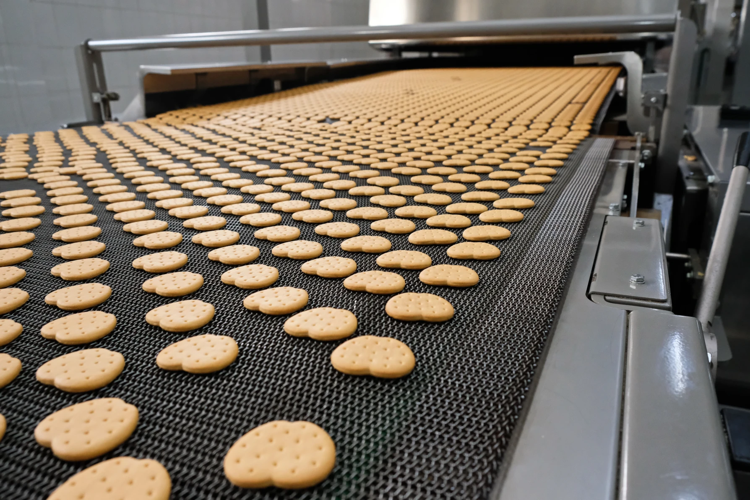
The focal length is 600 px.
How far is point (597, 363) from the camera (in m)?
0.441
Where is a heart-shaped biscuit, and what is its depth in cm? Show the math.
Pixel: (87, 428)
Endpoints: (37, 441), (137, 416)
Span in the image = √((137 − 37)² + (441 − 416)²) = 103 px
True span ≈ 6.8 cm
Distance from the camera = focal length × true span / span in the image = 600 × 6.8 / 103 = 39.6 cm
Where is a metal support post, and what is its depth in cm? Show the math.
Pixel: (675, 102)
Endpoints: (663, 191), (687, 19)
Span in the image = √((687 − 663)² + (191 − 19)²) = 174 px
True span ≈ 33.4 cm
Distance from the camera = focal length × true span / span in the image = 600 × 33.4 / 174 = 115.2 cm
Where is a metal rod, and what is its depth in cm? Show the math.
Pixel: (398, 32)
Endpoints: (88, 45), (673, 23)
Span in the image = √((673 − 88)² + (45 − 23)²) = 585 px
True span ≈ 126.9 cm
Distance from the camera = focal length × true span / span in the image = 600 × 126.9 / 585 = 130.2 cm
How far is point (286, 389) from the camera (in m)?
0.432
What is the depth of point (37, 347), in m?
0.486
